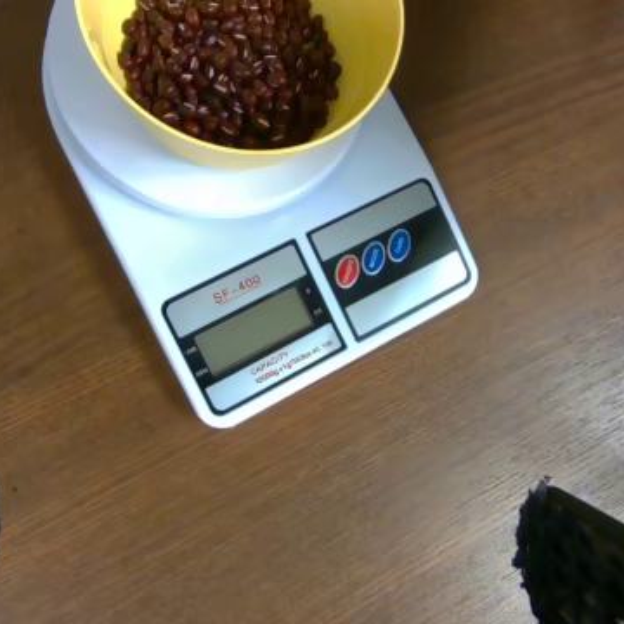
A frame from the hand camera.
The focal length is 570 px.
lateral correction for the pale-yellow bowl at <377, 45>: Right
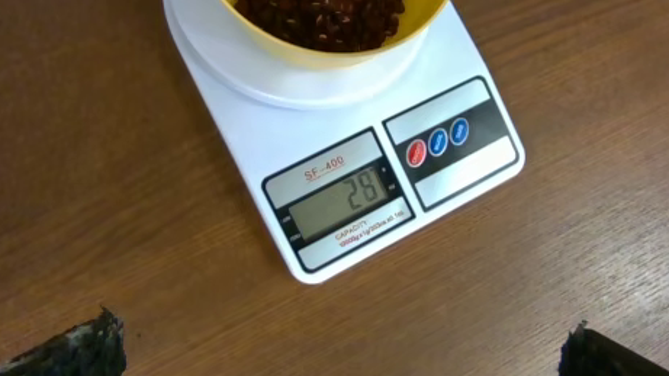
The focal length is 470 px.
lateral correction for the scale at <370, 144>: Right
